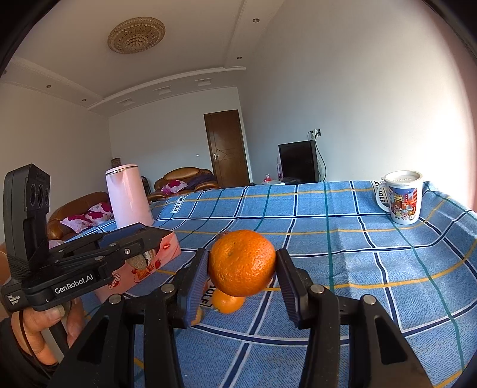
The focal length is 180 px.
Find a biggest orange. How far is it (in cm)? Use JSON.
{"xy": [242, 256], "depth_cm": 10.4}
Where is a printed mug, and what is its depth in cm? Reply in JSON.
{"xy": [396, 194], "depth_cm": 26.7}
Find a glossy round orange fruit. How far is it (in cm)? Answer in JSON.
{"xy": [226, 303], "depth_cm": 17.7}
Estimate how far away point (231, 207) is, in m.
0.513
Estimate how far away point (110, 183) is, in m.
0.464
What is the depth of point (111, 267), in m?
0.101
